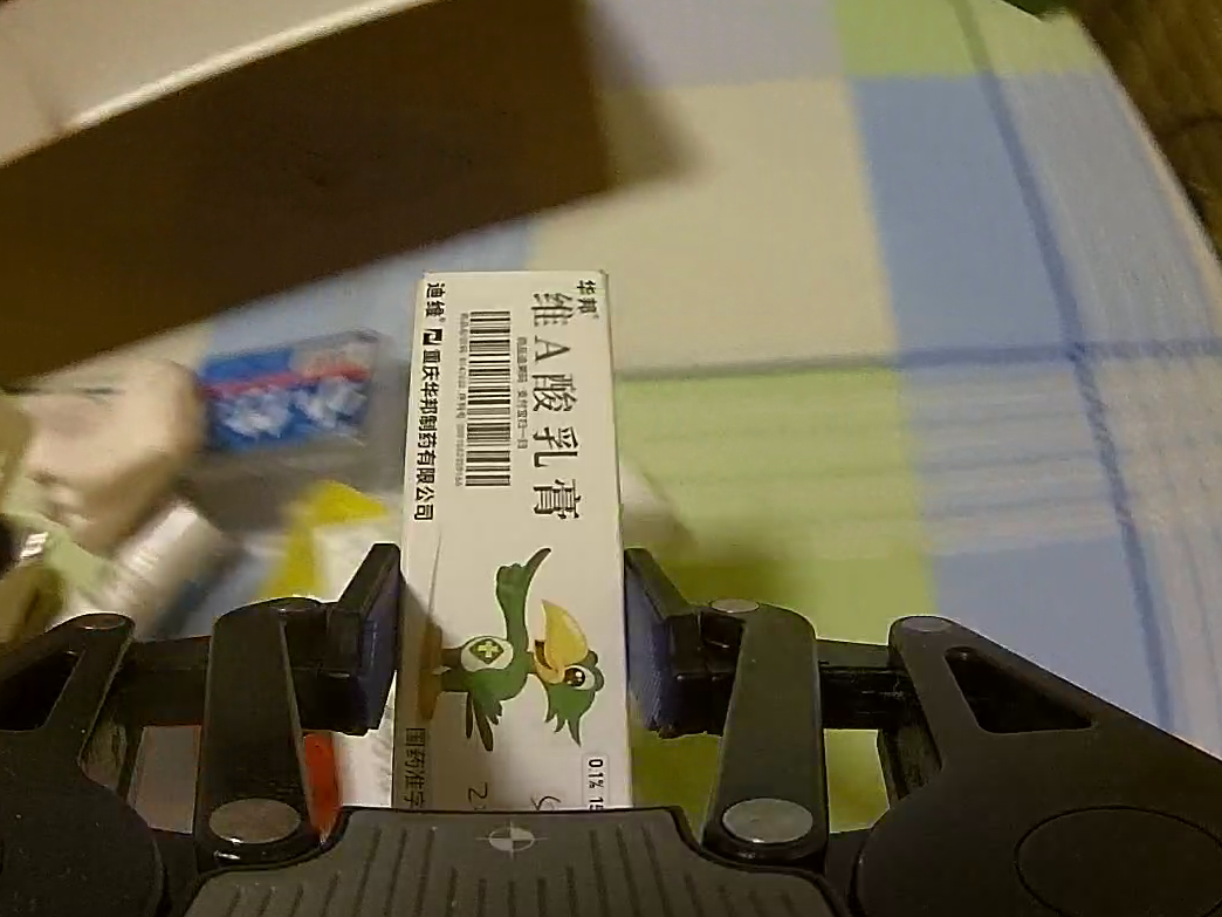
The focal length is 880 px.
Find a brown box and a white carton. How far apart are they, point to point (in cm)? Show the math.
Brown box: pixel (333, 68), depth ≈ 30.6 cm
White carton: pixel (514, 686), depth ≈ 12.4 cm
Offset in the image plane ≈ 16.9 cm
Depth offset = 30.6 - 12.4 = 18.2 cm
Straight-line distance = √(offset in the image plane² + depth offset²) = √(16.9² + 18.2²) = 24.8 cm
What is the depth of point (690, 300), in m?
0.34
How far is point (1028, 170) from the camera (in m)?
0.34
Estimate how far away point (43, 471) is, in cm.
28.0
